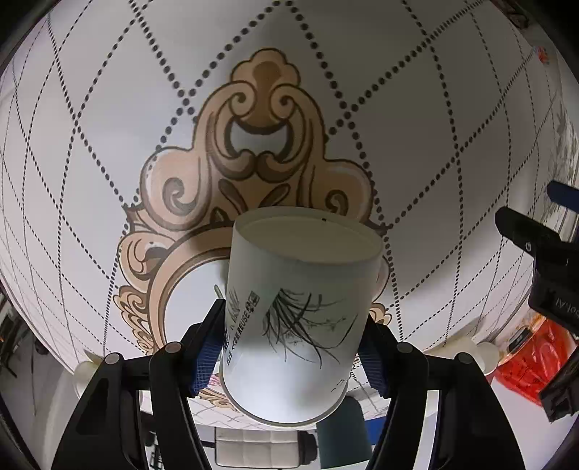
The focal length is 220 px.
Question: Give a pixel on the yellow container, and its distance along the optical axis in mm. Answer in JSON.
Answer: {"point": null, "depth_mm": null}

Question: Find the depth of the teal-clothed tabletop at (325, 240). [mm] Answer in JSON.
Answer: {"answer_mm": null}

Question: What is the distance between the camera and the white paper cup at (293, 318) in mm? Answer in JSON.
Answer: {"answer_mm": 68}

